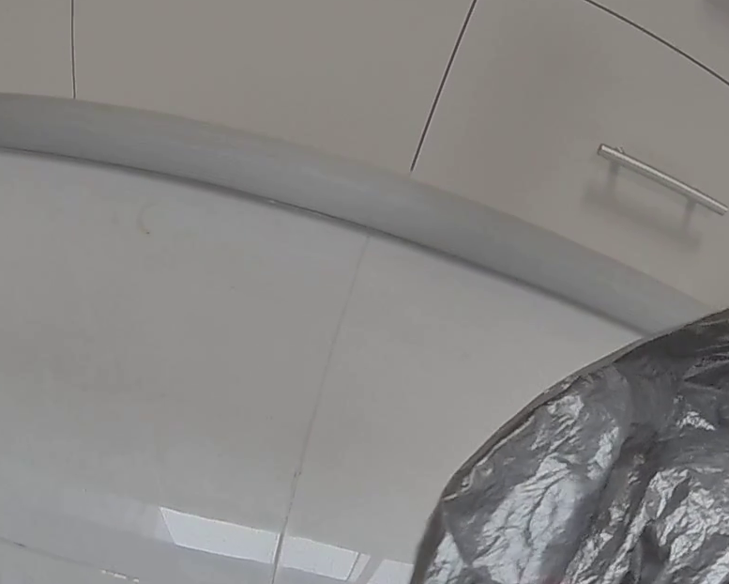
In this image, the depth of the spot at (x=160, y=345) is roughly forty-three centimetres.
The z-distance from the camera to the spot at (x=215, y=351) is forty-three centimetres.
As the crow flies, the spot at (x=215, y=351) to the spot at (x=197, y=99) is twenty-six centimetres.
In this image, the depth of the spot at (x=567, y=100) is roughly forty-four centimetres.
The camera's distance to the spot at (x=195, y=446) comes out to thirty-six centimetres.
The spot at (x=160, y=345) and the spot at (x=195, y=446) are eleven centimetres apart.
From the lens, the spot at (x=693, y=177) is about forty-four centimetres away.
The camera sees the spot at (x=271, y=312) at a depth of forty-eight centimetres.
